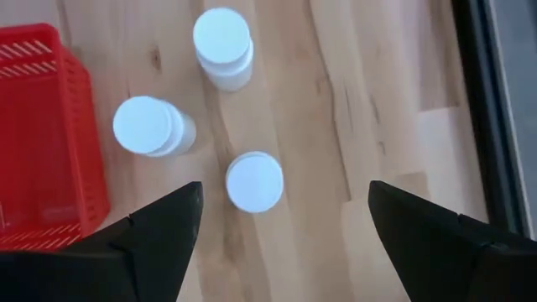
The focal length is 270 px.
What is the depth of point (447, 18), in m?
0.26
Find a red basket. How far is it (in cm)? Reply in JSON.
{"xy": [54, 206], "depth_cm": 23.1}
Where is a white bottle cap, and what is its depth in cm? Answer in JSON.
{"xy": [254, 176], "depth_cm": 17.2}
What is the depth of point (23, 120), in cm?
22.8
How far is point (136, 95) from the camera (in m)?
0.24
